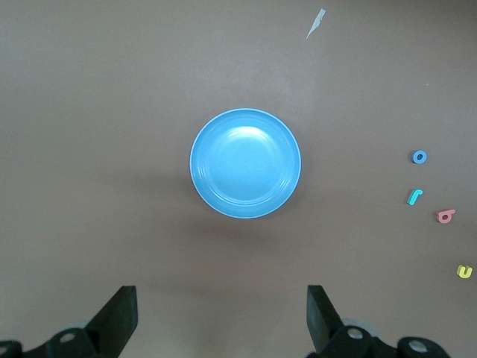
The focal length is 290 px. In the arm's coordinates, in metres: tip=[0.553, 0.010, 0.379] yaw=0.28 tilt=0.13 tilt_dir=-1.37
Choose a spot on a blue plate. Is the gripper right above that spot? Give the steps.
Blue plate: pixel (246, 159)
Spot straight below the gripper: (237, 171)
Offset right in the image ≈ 0.017 m
Offset up in the image ≈ 0.021 m
Image right, in the arm's axes = (cos(yaw), sin(yaw)) = (cos(0.28), sin(0.28)) = (0.961, 0.276)
Image up, in the arm's axes = (-sin(yaw), cos(yaw)) = (-0.276, 0.961)
Move = offset right * image right + offset up * image up = 0.017 * (0.961, 0.276) + 0.021 * (-0.276, 0.961) = (0.011, 0.025) m
Target = tip + move = (0.553, 0.010) + (0.011, 0.025) = (0.564, 0.035) m
Distance to move = sqrt(0.011^2 + 0.025^2) = 0.027 m
Lined up (within 0.02 m)? 0.027 >= 0.02, so no
